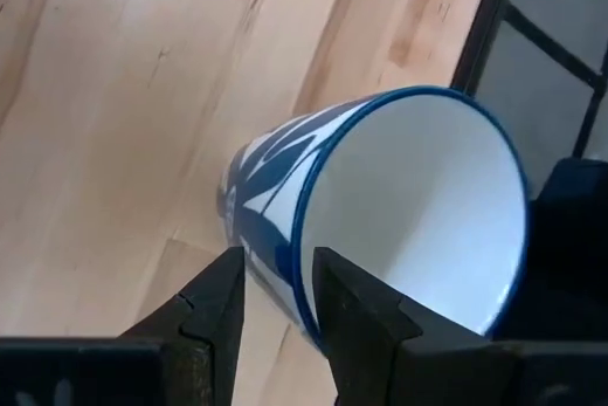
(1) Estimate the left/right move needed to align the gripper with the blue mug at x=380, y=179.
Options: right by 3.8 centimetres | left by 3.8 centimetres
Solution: right by 3.8 centimetres
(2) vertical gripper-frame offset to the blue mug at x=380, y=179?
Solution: Up by 1.5 centimetres.
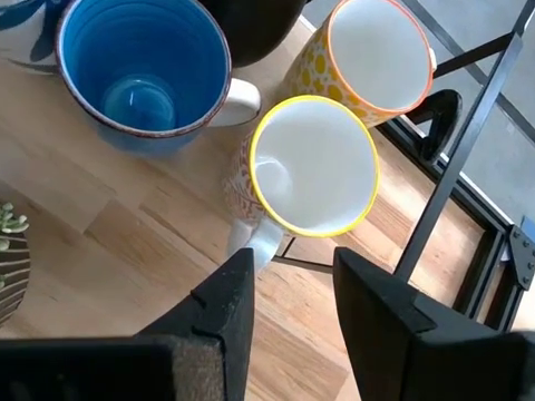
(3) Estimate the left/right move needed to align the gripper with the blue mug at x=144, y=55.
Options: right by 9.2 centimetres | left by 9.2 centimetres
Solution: left by 9.2 centimetres
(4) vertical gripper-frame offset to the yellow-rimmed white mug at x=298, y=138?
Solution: Up by 1.0 centimetres.
